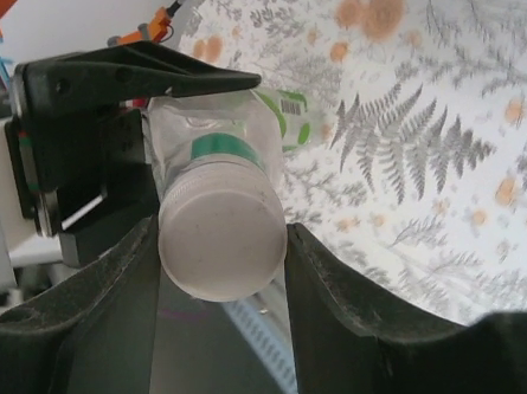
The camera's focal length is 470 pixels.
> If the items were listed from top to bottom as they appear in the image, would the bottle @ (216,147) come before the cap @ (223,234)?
yes
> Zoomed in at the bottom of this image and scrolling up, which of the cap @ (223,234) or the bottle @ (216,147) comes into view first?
the cap
